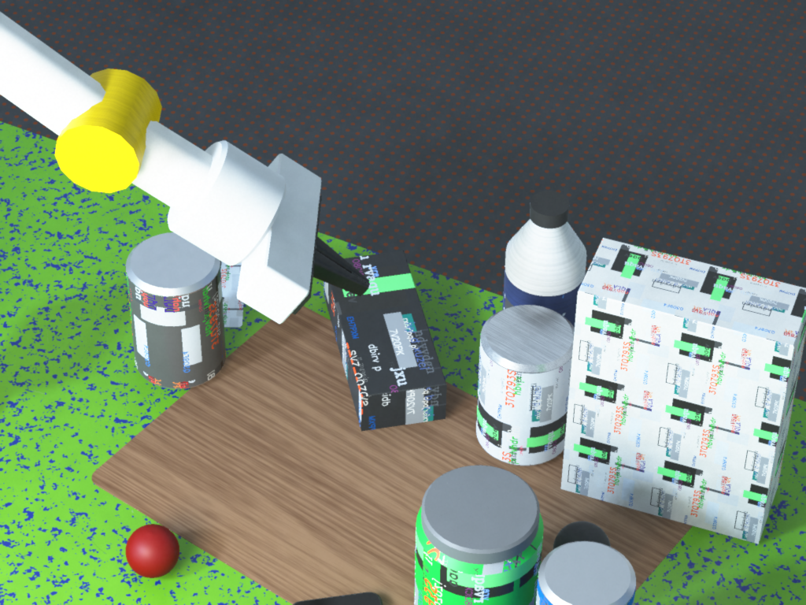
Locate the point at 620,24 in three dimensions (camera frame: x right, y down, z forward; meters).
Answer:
(0.340, -0.433, 3.485)

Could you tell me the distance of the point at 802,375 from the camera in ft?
9.579

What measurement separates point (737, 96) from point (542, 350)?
5.768ft

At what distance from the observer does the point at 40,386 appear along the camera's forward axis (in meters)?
1.799

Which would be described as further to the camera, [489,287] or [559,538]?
[489,287]

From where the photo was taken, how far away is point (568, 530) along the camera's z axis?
1.639 m

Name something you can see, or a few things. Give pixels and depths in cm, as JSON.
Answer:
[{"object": "can", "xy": [524, 384], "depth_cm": 167.4}]

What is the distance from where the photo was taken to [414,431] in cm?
176.6

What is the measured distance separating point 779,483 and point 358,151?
5.254ft

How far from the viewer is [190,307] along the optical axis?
5.695ft

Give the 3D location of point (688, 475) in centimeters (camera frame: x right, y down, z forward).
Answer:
(21.3, 12.9, 166.2)

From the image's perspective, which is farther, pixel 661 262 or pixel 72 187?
pixel 72 187

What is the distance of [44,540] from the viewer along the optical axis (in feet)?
5.513

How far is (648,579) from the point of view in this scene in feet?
5.440

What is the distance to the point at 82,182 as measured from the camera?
1.515 metres

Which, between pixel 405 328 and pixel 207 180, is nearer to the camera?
pixel 207 180

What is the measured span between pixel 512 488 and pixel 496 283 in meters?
1.494

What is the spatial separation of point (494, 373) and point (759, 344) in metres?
0.222
